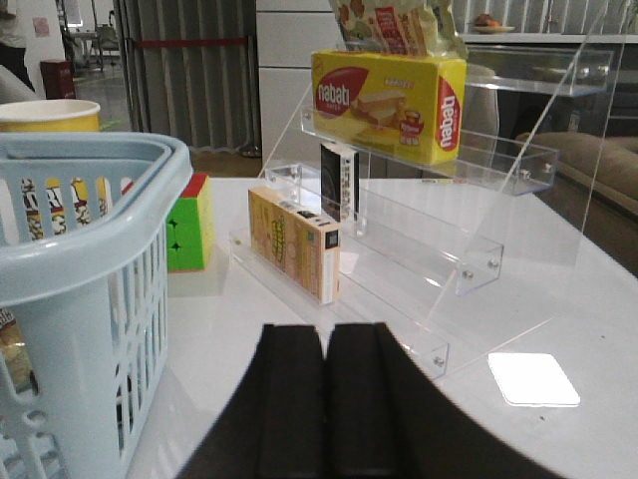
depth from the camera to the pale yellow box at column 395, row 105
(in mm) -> 478 mm or so.
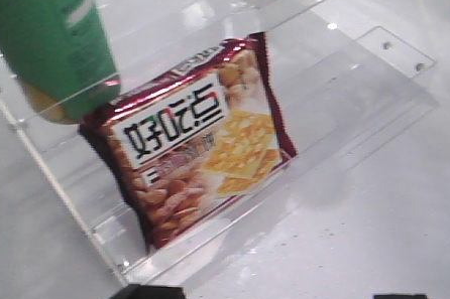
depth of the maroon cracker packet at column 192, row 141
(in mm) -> 352 mm or so.
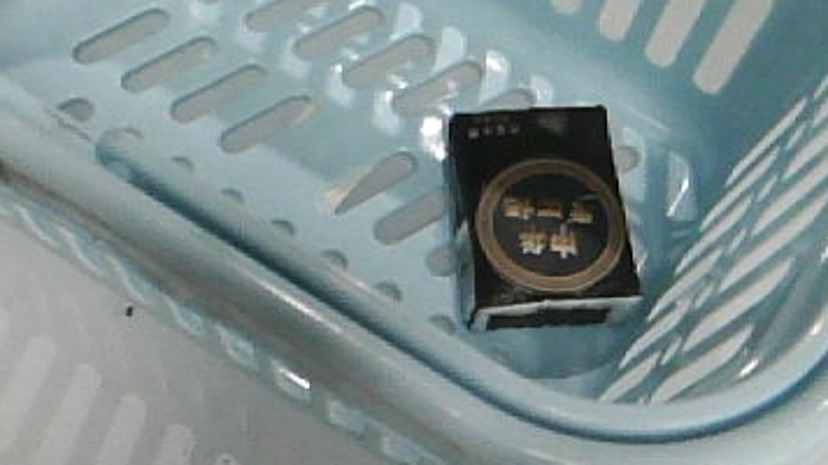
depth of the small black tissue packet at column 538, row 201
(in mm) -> 383 mm or so.
